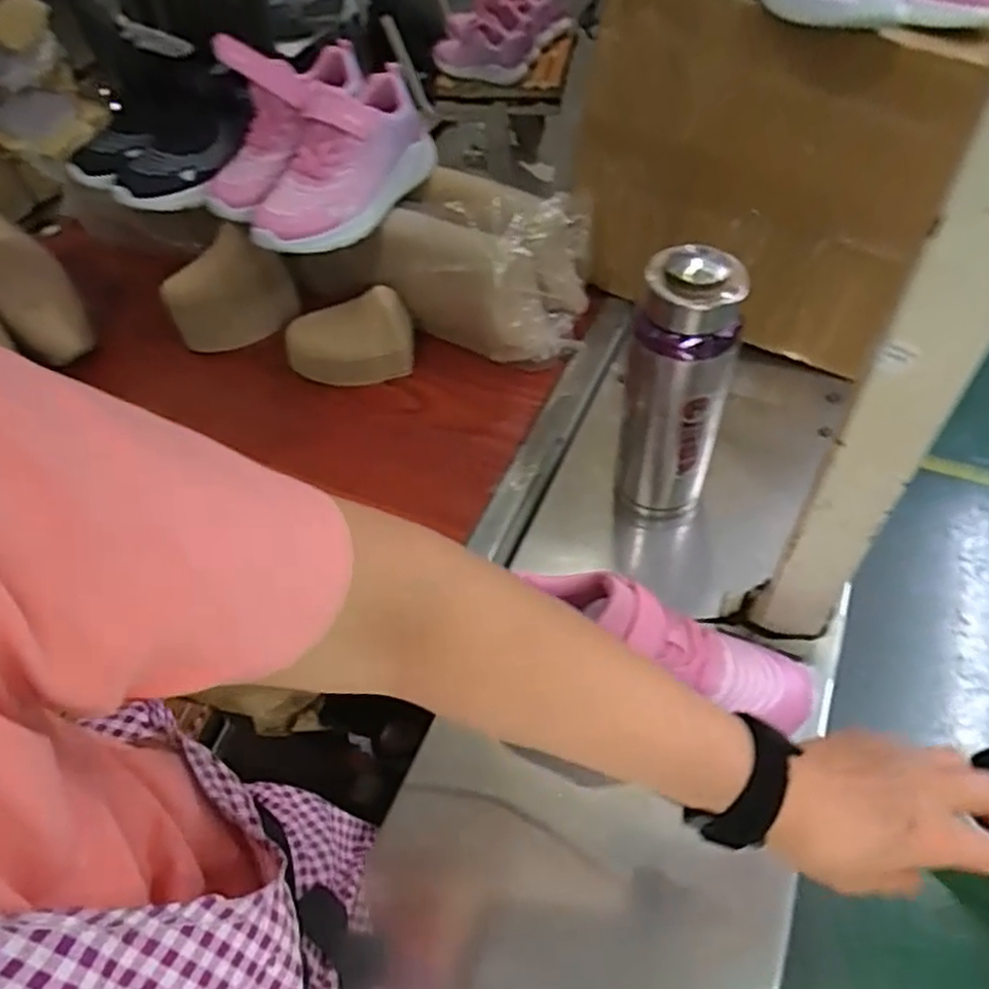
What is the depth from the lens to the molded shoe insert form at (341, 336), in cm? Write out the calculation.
Edges: (284, 336), (413, 336)
True span parallel to the image plane ≈ 13.2 cm
Span in the image = 413 - 284 = 129 px
Focal length ≈ 720 px
Depth = focal length * true span / span in the image = 720 * 13.2 / 129 = 73.7 cm
